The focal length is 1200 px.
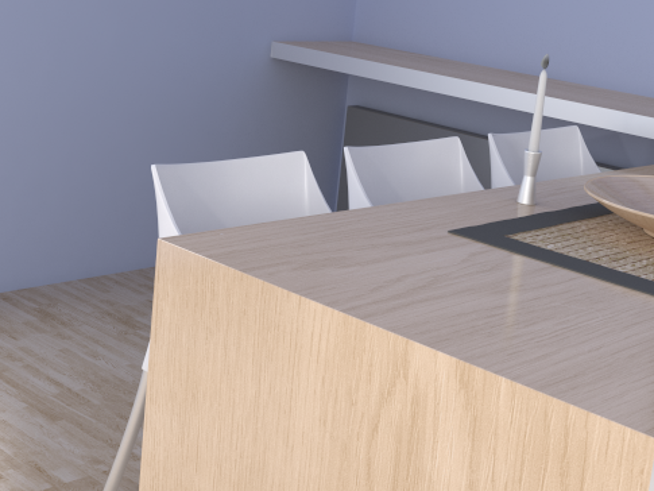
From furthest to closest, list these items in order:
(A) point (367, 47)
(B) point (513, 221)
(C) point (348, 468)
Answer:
1. (A) point (367, 47)
2. (B) point (513, 221)
3. (C) point (348, 468)

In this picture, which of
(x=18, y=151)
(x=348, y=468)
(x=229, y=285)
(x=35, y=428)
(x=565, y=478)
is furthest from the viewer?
(x=18, y=151)

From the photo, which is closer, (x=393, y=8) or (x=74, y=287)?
(x=74, y=287)

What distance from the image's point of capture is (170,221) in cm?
239

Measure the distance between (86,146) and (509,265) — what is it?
222cm

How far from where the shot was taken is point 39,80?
3882 mm

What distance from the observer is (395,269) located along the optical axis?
213 centimetres

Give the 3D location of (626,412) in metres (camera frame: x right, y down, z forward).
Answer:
(0.39, 0.22, 1.59)

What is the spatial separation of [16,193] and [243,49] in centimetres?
106

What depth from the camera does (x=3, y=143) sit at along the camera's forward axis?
3.85 m

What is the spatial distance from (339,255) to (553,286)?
1.26ft

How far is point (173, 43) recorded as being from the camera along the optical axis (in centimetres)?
424

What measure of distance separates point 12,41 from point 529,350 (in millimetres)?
2506

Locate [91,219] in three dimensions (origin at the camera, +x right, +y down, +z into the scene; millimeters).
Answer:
(-826, -93, 4180)

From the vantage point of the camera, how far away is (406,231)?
2.40 meters

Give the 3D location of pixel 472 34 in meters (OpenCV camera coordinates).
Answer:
(0.55, -0.80, 4.49)

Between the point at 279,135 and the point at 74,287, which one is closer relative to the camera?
the point at 74,287

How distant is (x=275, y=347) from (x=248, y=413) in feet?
0.47

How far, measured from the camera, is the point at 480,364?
1.70 m

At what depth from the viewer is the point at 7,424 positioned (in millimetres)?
3034

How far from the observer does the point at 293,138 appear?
4.81 metres

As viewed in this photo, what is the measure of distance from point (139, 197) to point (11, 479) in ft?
5.60

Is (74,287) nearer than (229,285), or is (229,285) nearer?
(229,285)
